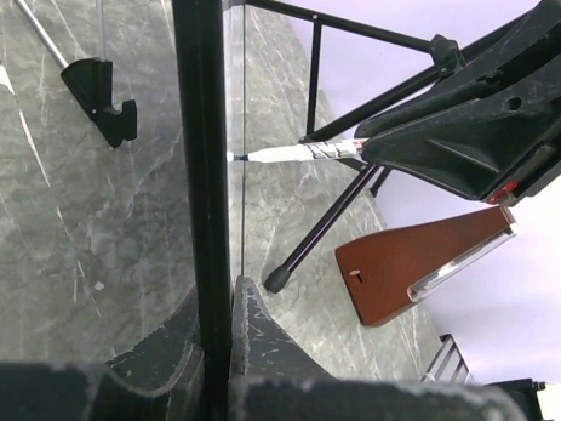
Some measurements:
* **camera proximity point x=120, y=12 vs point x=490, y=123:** point x=490, y=123
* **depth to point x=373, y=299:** 58.7 cm
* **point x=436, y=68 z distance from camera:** 54.2 cm
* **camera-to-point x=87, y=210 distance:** 33.4 cm
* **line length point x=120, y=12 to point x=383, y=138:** 33.5 cm
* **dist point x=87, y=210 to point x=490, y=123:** 26.5 cm
